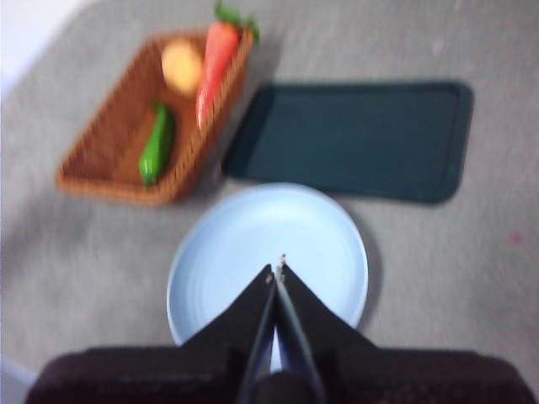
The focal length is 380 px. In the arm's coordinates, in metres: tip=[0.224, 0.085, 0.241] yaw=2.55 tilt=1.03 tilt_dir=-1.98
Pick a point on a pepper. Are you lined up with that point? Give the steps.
Pepper: pixel (157, 143)
Where the gripper would land if it went straight down: (358, 403)
Offset right in the picture ≈ -0.210 m
Offset up in the picture ≈ 0.296 m
Picture right, in the arm's axes = (cos(yaw), sin(yaw)) = (cos(2.55), sin(2.55)) = (-0.830, 0.558)
Picture up, in the arm's axes = (-sin(yaw), cos(yaw)) = (-0.558, -0.830)
Move = offset right * picture right + offset up * picture up = -0.210 * (-0.830, 0.558) + 0.296 * (-0.558, -0.830) = (0.009, -0.363) m
New position = tip + move = (0.224, 0.085) + (0.009, -0.363) = (0.233, -0.278) m
Length of the move = sqrt(0.009^2 + (-0.363)^2) = 0.363 m
Lined up (within 0.02 m)? 0.363 >= 0.02, so no
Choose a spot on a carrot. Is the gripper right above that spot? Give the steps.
Carrot: pixel (217, 59)
Where the gripper would land if it went straight down: (358, 403)
Offset right in the picture ≈ -0.120 m
Offset up in the picture ≈ 0.385 m
Picture right, in the arm's axes = (cos(yaw), sin(yaw)) = (cos(2.55), sin(2.55)) = (-0.830, 0.558)
Picture up, in the arm's axes = (-sin(yaw), cos(yaw)) = (-0.558, -0.830)
Move = offset right * picture right + offset up * picture up = -0.120 * (-0.830, 0.558) + 0.385 * (-0.558, -0.830) = (-0.115, -0.387) m
New position = tip + move = (0.224, 0.085) + (-0.115, -0.387) = (0.109, -0.302) m
Length of the move = sqrt((-0.115)^2 + (-0.387)^2) = 0.404 m
Lined up (within 0.02 m)? 0.404 >= 0.02, so no
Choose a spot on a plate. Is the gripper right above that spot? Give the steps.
Plate: pixel (268, 253)
Where the gripper would land if it went straight down: (358, 403)
Offset right in the picture ≈ -0.074 m
Offset up in the picture ≈ 0.141 m
Picture right, in the arm's axes = (cos(yaw), sin(yaw)) = (cos(2.55), sin(2.55)) = (-0.830, 0.558)
Picture up, in the arm's axes = (-sin(yaw), cos(yaw)) = (-0.558, -0.830)
Move = offset right * picture right + offset up * picture up = -0.074 * (-0.830, 0.558) + 0.141 * (-0.558, -0.830) = (-0.017, -0.158) m
New position = tip + move = (0.224, 0.085) + (-0.017, -0.158) = (0.207, -0.073) m
Length of the move = sqrt((-0.017)^2 + (-0.158)^2) = 0.159 m
Lined up (within 0.02 m)? 0.159 >= 0.02, so no
